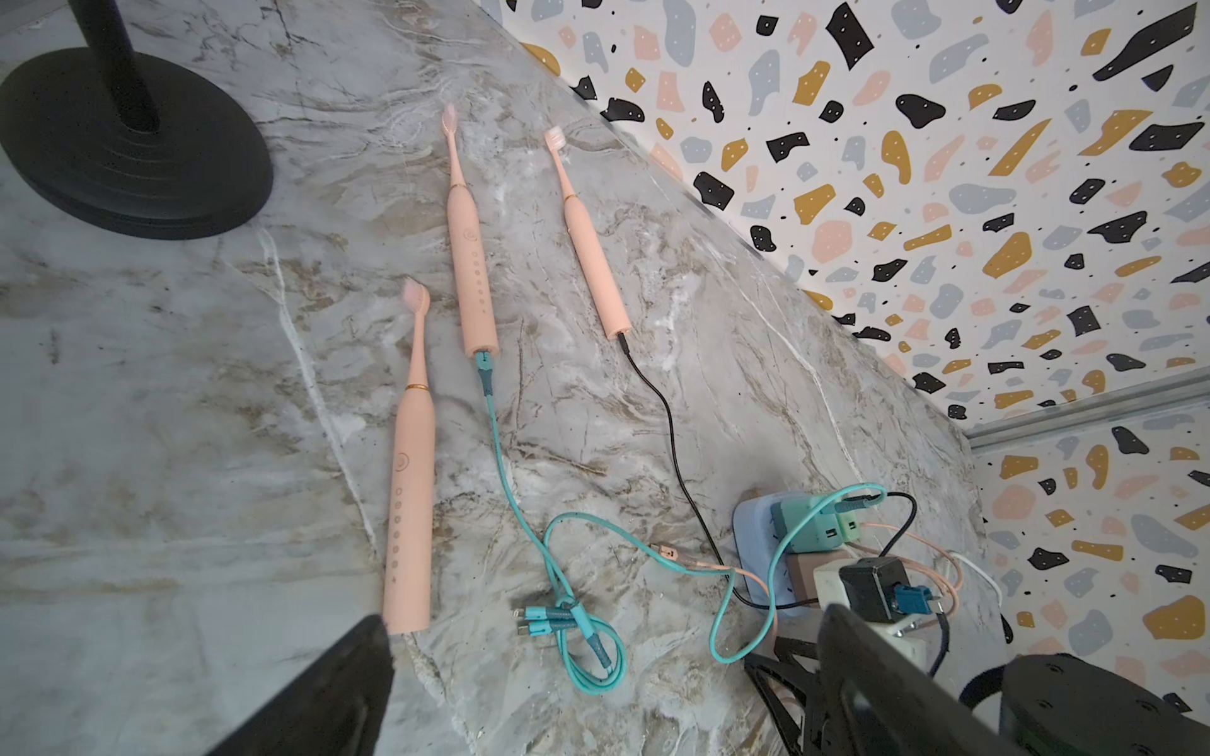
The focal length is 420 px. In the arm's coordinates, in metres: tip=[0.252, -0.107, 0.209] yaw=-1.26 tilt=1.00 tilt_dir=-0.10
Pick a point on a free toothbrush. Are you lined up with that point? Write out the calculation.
Free toothbrush: at (409, 513)
Where the gripper would land if lowered vertically: (428, 608)
Gap right in the picture: about -0.019 m
Gap up in the picture: about 0.047 m
Picture right, in the arm's axes = (cos(yaw), sin(yaw)) = (cos(-1.26), sin(-1.26)) = (0.306, -0.952)
Picture up, in the arm's axes = (-sin(yaw), cos(yaw)) = (0.952, 0.306)
Move = gap right * picture right + gap up * picture up = -0.019 * (0.306, -0.952) + 0.047 * (0.952, 0.306) = (0.039, 0.032) m
Target = tip + move = (0.252, -0.107) + (0.039, 0.032) = (0.291, -0.075) m
Distance to move = sqrt(0.039^2 + 0.032^2) = 0.050 m
Lined up (within 0.02 m)? 0.050 >= 0.02, so no
